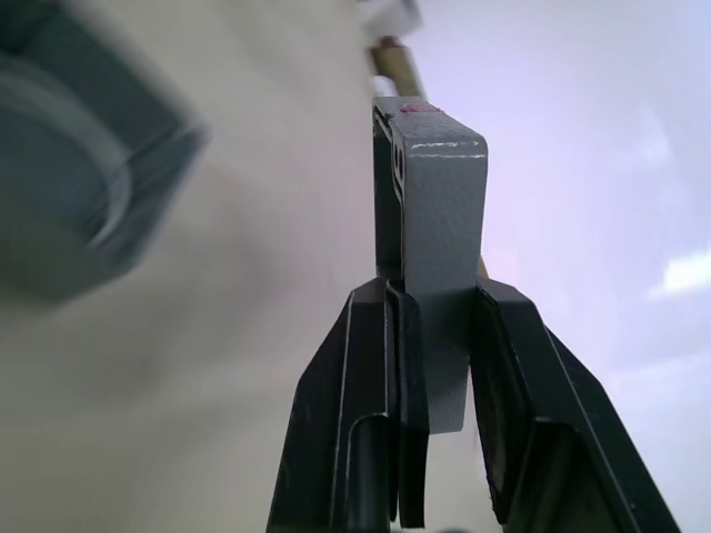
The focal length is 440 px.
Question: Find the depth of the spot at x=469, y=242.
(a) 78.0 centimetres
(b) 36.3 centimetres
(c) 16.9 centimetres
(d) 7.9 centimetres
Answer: d

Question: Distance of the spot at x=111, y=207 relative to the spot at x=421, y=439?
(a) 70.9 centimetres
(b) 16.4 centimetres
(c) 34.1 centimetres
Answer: b

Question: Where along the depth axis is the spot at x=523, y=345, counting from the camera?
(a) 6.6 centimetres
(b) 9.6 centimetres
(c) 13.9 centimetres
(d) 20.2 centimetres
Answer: a

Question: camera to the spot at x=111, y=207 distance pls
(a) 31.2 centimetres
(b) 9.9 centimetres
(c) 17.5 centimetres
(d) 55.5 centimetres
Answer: c

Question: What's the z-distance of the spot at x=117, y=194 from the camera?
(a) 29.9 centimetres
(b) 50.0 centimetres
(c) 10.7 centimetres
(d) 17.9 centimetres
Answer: d

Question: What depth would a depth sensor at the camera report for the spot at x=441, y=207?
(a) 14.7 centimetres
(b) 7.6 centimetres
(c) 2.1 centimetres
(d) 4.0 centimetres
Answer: b

